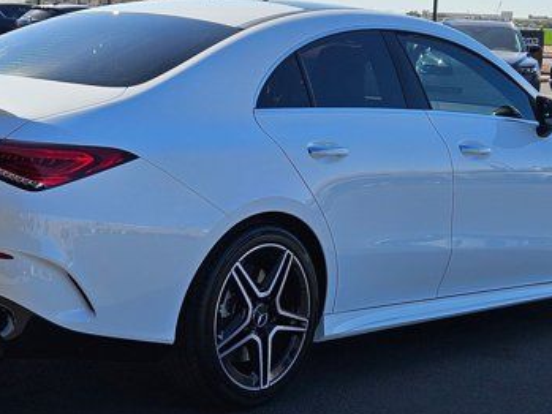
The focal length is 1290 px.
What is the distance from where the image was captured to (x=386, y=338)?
6285 millimetres

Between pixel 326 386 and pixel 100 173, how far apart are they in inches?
61.7

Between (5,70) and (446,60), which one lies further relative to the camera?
(446,60)

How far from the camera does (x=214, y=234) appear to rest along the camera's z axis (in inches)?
183

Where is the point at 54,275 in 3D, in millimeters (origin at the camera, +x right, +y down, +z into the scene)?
(-737, 229, 4277)

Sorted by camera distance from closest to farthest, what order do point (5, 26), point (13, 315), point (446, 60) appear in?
point (13, 315) → point (446, 60) → point (5, 26)

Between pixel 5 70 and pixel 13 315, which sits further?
pixel 5 70

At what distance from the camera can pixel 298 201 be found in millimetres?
4996

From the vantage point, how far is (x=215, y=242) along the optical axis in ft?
15.4

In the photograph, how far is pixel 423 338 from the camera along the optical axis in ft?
20.7

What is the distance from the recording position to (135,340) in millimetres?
4495

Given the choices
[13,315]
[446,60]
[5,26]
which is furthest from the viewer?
[5,26]

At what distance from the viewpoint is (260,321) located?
496cm

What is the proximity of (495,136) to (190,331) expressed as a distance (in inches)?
83.0

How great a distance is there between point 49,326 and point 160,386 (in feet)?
3.34

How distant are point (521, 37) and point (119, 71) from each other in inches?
742

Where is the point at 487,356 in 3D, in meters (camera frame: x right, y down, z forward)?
(0.98, 0.69, 6.05)

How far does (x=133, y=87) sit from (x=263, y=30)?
0.76 m

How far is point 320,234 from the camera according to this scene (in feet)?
16.8

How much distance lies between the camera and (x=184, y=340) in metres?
4.71

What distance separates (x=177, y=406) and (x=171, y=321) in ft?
1.77

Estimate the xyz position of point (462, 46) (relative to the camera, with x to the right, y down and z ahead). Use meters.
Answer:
(0.89, -0.76, 6.21)

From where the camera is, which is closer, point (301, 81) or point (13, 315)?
point (13, 315)
